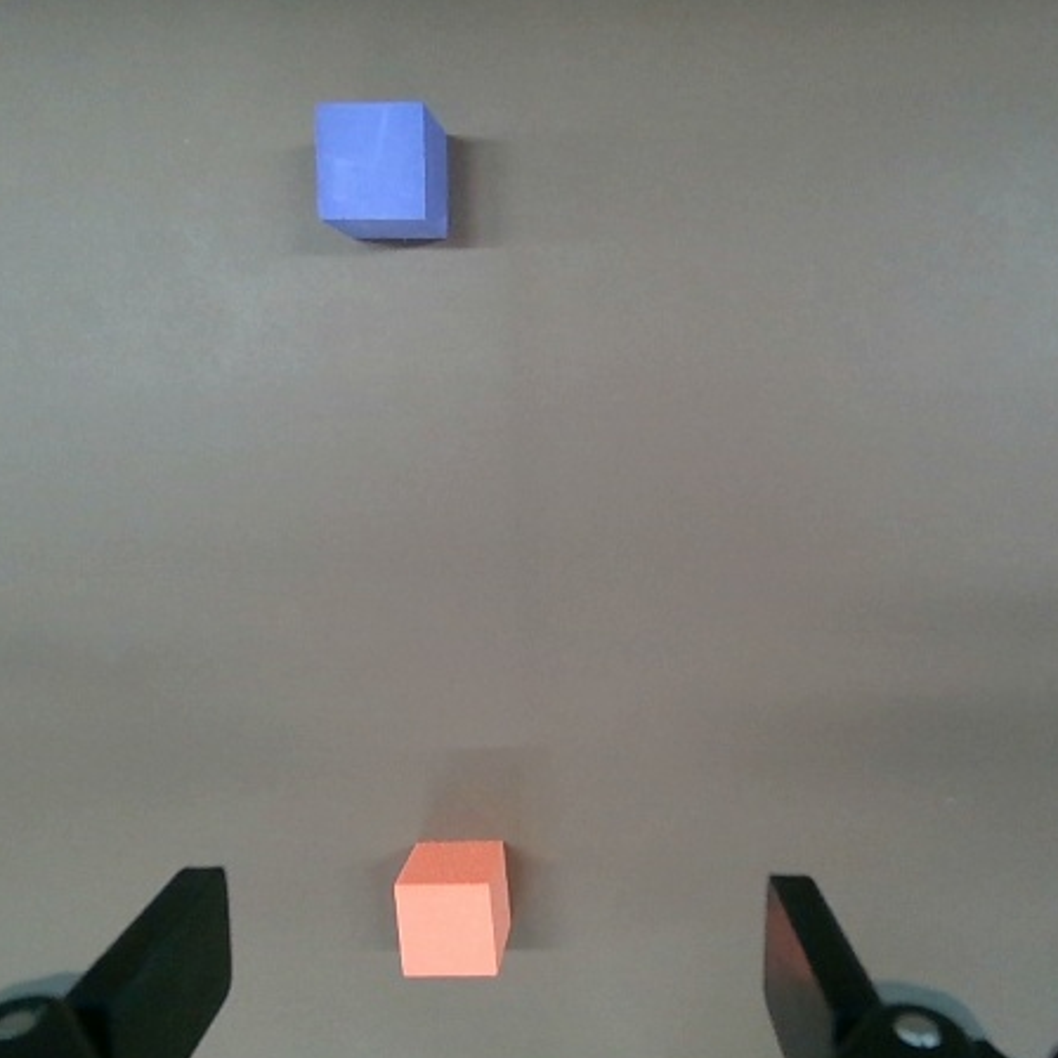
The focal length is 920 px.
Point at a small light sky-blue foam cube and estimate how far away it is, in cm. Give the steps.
Pixel: (383, 152)
Opposite edges: (382, 102), (382, 239)
Apparent size = 239 - 102 = 137 px
Physical size: about 7.1 cm
Depth = focal length * physical size / apparent size = 920 * 7.1 / 137 = 47.7 cm
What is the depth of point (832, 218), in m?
0.535
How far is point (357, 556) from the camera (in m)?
0.590
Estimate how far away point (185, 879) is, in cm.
14.8
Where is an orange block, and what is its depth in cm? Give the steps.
Pixel: (452, 884)
Opposite edges: (452, 841), (452, 976)
Apparent size = 976 - 841 = 135 px
Physical size: about 8.3 cm
Depth = focal length * physical size / apparent size = 920 * 8.3 / 135 = 56.6 cm
